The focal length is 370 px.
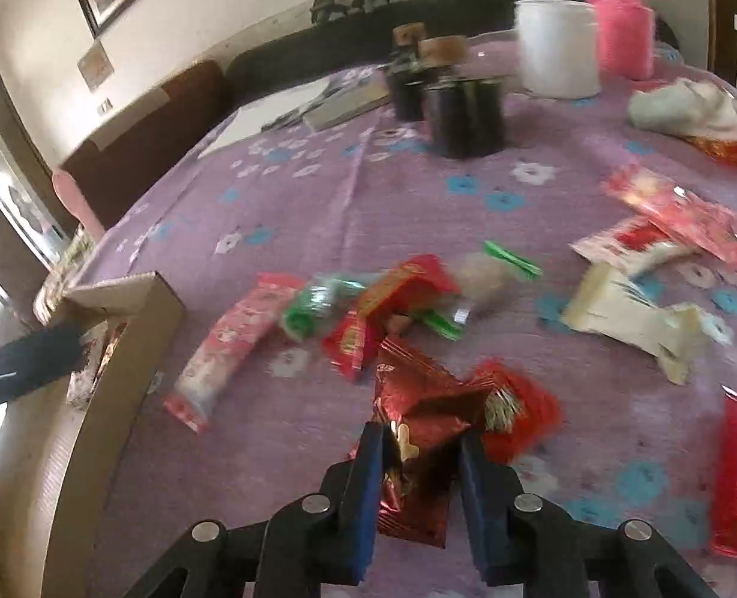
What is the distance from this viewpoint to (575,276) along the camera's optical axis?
0.15 meters

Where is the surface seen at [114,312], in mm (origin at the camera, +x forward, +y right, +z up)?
(266, -222, -5)

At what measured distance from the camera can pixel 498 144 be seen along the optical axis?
23.8 centimetres

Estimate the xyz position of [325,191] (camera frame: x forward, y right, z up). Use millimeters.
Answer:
(274, -34, 82)

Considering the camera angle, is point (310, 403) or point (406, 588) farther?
point (310, 403)

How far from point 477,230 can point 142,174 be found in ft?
4.88

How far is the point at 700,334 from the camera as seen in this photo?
11.1 centimetres

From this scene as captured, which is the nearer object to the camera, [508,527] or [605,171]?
[508,527]

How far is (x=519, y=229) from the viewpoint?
0.610 ft

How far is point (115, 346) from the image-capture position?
176 millimetres

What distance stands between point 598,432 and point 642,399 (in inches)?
0.91

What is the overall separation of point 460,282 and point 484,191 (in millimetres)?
92

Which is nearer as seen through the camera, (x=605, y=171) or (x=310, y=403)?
(x=310, y=403)

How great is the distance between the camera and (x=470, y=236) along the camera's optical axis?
19.3 centimetres

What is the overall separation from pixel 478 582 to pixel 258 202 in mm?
307

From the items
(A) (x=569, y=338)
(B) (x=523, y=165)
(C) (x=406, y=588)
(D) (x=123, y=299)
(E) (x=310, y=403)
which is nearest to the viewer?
(C) (x=406, y=588)

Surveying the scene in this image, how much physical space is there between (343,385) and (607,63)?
0.47m

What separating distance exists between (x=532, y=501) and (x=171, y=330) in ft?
0.75

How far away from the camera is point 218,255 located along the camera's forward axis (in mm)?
269

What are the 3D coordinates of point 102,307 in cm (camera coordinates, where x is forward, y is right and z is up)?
(27.2, -24.3, 0.0)

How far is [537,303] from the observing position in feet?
0.50

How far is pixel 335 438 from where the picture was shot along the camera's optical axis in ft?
0.47

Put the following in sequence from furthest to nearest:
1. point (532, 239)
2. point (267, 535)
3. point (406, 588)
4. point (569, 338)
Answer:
point (532, 239) > point (569, 338) > point (406, 588) > point (267, 535)
